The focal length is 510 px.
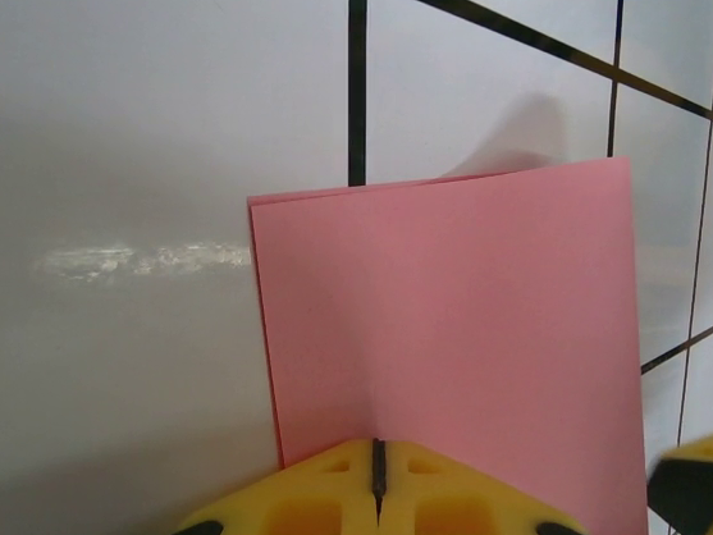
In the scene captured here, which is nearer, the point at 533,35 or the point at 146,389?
the point at 146,389

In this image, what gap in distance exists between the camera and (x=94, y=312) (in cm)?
6.2

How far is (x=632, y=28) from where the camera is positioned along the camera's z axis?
151mm

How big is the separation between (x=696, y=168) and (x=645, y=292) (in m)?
0.067

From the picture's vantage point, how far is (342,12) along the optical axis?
81 millimetres

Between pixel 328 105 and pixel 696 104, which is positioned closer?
pixel 328 105

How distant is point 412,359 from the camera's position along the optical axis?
0.323 feet

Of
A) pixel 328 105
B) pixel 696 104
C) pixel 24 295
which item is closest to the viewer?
pixel 24 295

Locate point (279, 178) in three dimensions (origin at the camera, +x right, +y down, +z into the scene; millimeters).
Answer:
(-11, -13, 77)

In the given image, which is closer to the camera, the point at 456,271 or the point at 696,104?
the point at 456,271

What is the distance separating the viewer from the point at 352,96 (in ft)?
0.277

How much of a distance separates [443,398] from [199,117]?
71 mm

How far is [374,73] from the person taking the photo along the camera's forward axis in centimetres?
8.7

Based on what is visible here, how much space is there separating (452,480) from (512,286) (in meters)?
0.052

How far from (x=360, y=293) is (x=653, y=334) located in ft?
0.511

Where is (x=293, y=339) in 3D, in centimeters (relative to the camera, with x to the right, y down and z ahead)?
(-1.0, 1.2, 8.1)

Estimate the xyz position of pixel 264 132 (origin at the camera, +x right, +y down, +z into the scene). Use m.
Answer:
(-0.013, -0.020, 0.074)

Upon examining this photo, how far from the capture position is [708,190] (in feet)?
0.722

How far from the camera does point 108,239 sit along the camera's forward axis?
0.062 metres

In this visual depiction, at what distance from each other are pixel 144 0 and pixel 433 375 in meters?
0.079

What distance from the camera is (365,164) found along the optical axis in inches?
3.44

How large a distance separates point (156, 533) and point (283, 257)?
43 millimetres

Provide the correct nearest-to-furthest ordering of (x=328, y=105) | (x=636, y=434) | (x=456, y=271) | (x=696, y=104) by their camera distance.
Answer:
(x=328, y=105)
(x=456, y=271)
(x=636, y=434)
(x=696, y=104)
